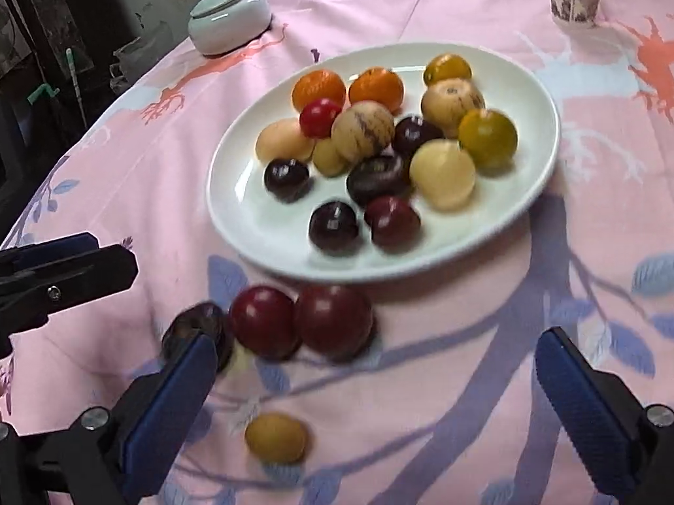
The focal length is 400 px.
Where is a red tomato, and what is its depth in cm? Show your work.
Location: (320, 114)
Opposite edges: (309, 137), (327, 99)
Size in the image = sqrt((327 - 309)**2 + (137 - 99)**2) = 42 px
Real size ~ 3.1 cm
Depth = focal length * real size / size in the image = 400 * 3.1 / 42 = 29.5 cm
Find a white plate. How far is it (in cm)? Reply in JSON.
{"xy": [265, 228], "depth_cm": 26.8}
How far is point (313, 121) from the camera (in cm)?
28.1
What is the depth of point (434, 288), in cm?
21.9
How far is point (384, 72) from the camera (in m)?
0.307
